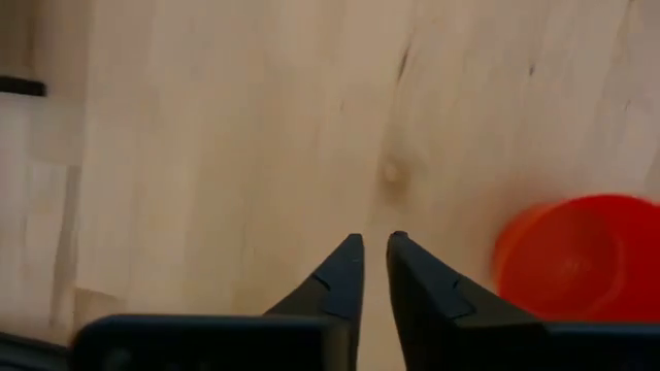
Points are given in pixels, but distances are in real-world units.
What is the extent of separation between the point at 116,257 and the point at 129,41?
6.84 inches

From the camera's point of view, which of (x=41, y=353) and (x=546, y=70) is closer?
(x=546, y=70)

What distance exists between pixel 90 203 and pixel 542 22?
0.38 meters

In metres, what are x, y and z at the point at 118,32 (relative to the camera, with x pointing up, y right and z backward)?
(0.121, -0.166, -0.254)

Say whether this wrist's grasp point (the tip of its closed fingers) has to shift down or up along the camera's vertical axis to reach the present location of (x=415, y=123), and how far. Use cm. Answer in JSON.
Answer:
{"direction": "up", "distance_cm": 6.8}

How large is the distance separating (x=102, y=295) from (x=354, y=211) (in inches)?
8.87

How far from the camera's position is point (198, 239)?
270 millimetres

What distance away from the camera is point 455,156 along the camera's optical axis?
25.2 centimetres

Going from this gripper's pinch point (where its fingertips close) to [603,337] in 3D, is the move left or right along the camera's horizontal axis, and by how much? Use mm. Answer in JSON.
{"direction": "right", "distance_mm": 18}

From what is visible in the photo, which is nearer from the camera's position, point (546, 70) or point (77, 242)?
point (546, 70)

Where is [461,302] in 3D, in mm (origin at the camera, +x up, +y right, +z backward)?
(-21, 24, -61)

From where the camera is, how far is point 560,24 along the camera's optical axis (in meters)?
0.24

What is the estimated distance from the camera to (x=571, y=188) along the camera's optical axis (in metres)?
0.25

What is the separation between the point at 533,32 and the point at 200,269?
313mm

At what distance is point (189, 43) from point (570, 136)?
0.969 ft

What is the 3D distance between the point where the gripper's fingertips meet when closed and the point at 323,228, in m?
0.15

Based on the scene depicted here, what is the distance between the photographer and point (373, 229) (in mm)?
261

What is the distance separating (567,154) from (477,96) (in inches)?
3.17

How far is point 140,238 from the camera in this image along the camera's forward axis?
0.894 ft

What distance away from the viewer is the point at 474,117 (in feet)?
0.81

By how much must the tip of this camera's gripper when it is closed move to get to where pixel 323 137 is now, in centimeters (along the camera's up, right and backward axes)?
(5.8, -1.8, -14.6)

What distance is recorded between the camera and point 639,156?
245 mm

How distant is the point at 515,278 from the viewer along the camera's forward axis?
257 mm

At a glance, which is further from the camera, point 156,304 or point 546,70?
point 156,304

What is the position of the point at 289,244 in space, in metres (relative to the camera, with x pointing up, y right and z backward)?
(-0.045, -0.035, -0.267)
